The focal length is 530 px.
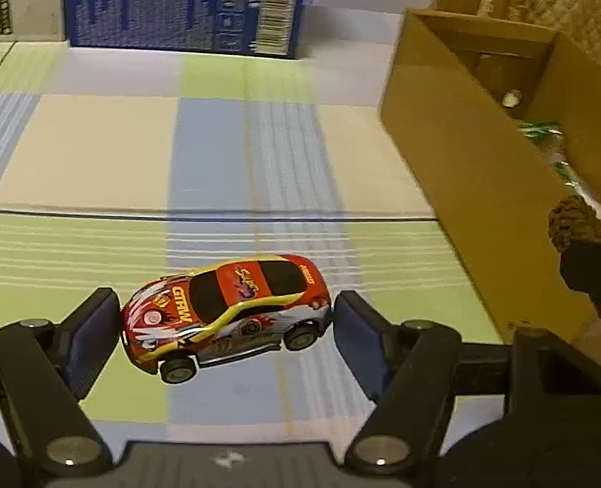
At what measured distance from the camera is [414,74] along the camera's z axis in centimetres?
46.2

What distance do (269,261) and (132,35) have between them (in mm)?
500

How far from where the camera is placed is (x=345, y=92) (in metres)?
0.578

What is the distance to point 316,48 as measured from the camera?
641 mm

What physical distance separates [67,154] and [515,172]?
36.5cm

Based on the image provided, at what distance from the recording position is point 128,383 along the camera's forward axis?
298 millimetres

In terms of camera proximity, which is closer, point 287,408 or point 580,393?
point 580,393

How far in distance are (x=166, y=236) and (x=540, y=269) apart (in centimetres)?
26.9

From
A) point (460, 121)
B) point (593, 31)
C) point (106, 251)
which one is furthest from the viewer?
point (593, 31)

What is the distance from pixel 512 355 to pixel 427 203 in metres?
0.390

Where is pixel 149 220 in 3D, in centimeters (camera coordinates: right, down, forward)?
(-11.6, -1.7, 39.4)

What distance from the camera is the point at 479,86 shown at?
1.201ft

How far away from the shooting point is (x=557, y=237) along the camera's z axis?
19.8 centimetres

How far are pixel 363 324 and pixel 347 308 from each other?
0.012 m

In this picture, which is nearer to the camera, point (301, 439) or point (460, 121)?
point (301, 439)

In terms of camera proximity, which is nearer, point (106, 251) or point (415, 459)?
point (415, 459)

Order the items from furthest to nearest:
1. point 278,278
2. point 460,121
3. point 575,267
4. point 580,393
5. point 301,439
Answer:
point 460,121
point 301,439
point 575,267
point 278,278
point 580,393

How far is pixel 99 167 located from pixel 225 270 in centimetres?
31.9

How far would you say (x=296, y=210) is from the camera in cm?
43.4

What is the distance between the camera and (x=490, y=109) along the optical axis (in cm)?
35.7

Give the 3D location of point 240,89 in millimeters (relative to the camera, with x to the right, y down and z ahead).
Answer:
(-63, -165, 545)

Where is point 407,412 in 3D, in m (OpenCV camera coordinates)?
(0.016, 0.026, 0.076)

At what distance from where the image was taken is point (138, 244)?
376mm
